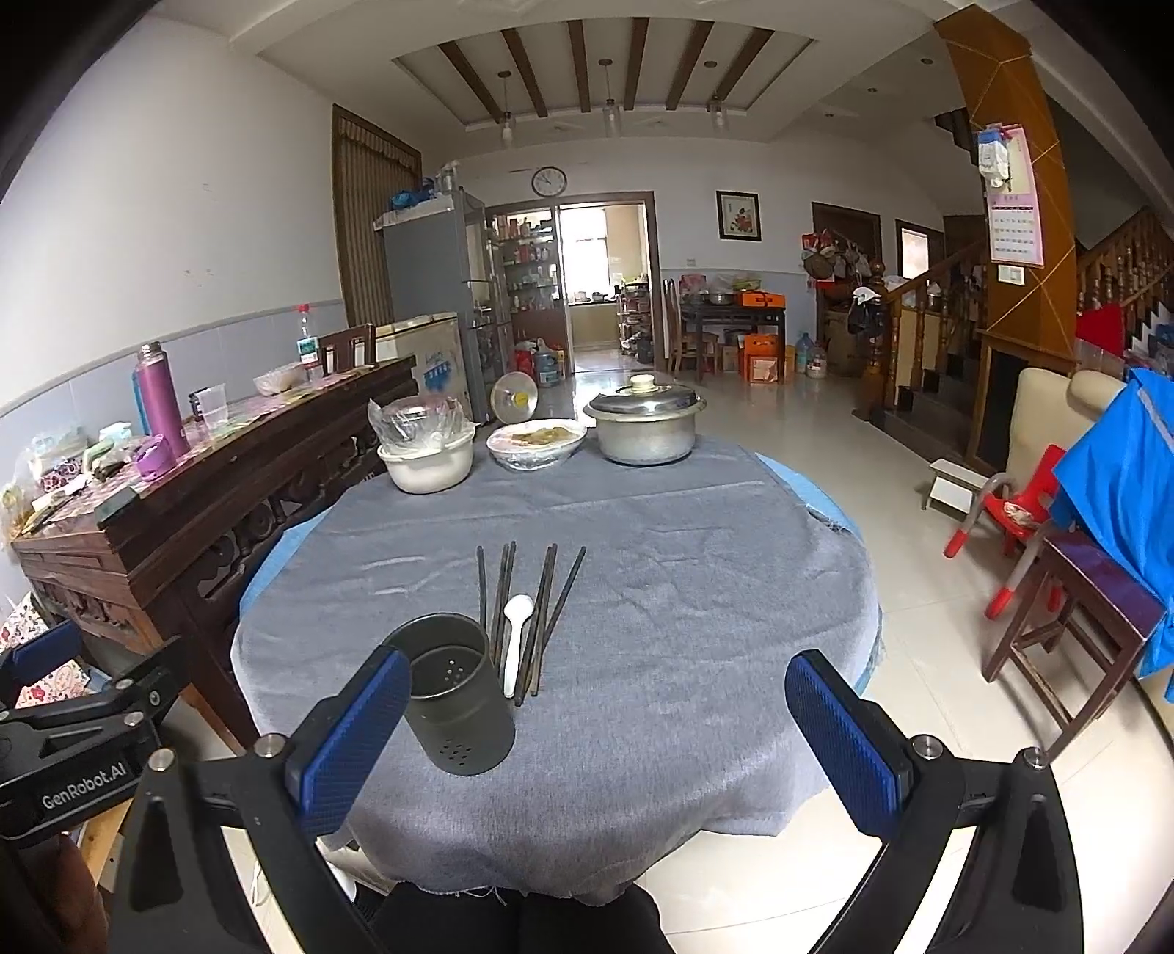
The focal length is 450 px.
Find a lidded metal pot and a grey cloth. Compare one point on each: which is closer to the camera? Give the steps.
Lidded metal pot: pixel (646, 426), depth ≈ 74.1 cm
Grey cloth: pixel (698, 610), depth ≈ 44.7 cm
Depths: 44.7 < 74.1
Closer: grey cloth
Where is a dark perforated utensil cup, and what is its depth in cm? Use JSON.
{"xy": [456, 694], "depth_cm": 25.5}
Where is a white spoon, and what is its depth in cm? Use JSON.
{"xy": [514, 643], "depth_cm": 42.1}
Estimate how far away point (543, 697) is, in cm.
36.3
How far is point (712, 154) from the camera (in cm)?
359.4
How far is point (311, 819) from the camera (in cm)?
5.5
